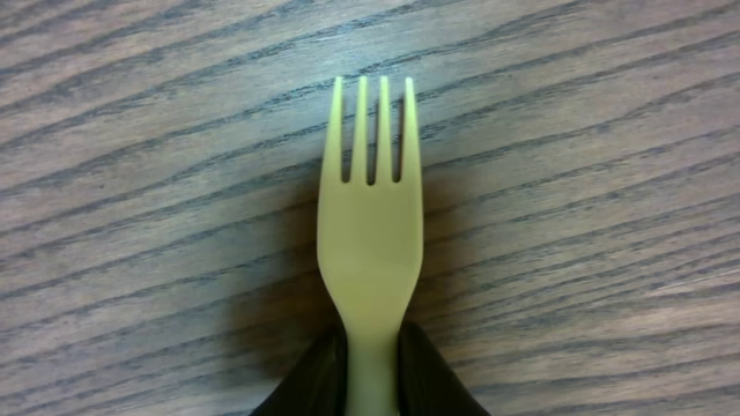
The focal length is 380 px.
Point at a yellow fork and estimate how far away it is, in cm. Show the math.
Pixel: (371, 214)
Endpoints: (318, 246), (422, 246)
Size in pixels = 422 − 318 = 104 px
Physical size ≈ 2.5 cm
Depth = focal length × physical size ÷ size in pixels = 380 × 2.5 ÷ 104 = 9.1 cm
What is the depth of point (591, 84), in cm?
9.4
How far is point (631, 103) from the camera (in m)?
0.094
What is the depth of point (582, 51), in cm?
9.3
